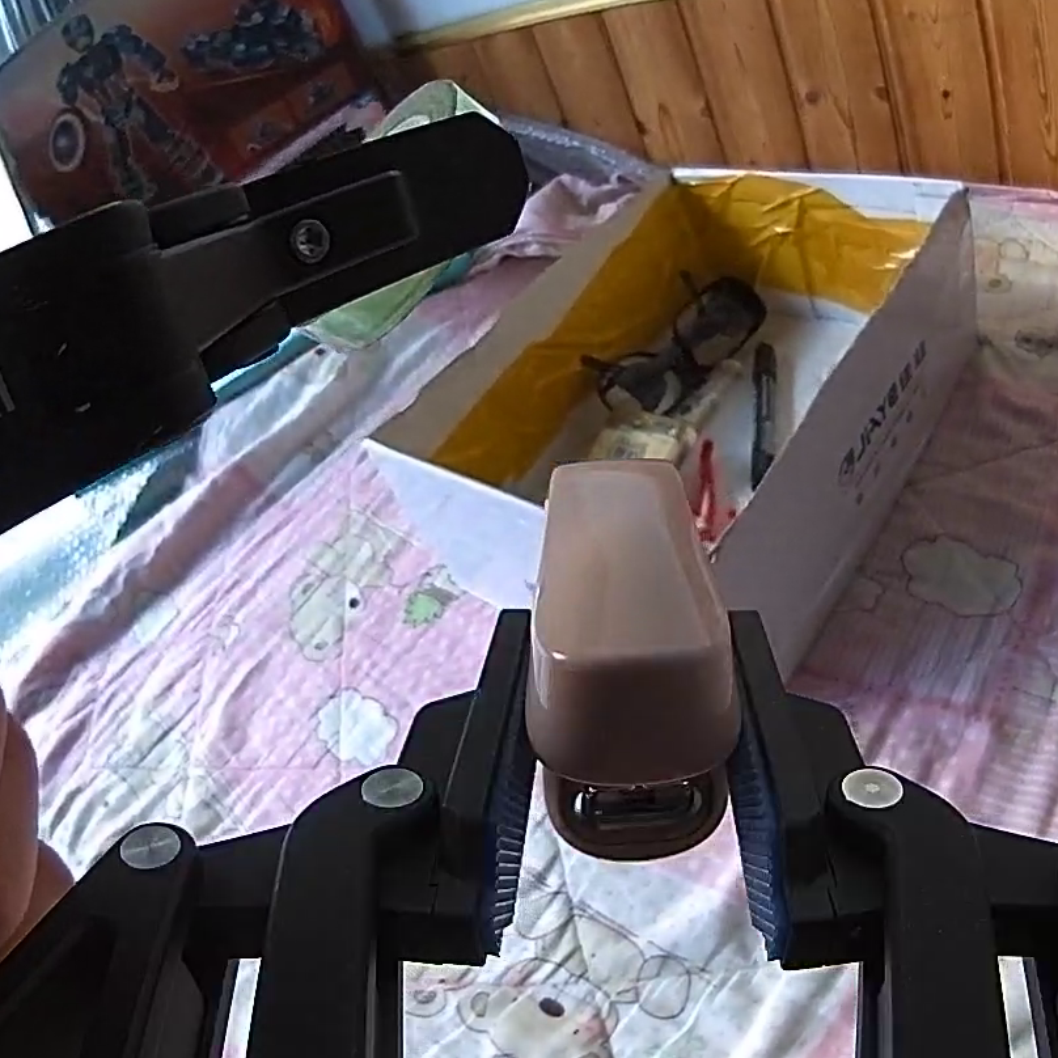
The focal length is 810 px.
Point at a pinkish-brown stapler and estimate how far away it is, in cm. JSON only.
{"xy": [626, 620], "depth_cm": 9.0}
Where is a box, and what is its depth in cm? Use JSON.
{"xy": [894, 436], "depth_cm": 39.7}
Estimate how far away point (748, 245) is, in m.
0.568
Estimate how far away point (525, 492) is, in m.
0.519
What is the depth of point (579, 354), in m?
0.534
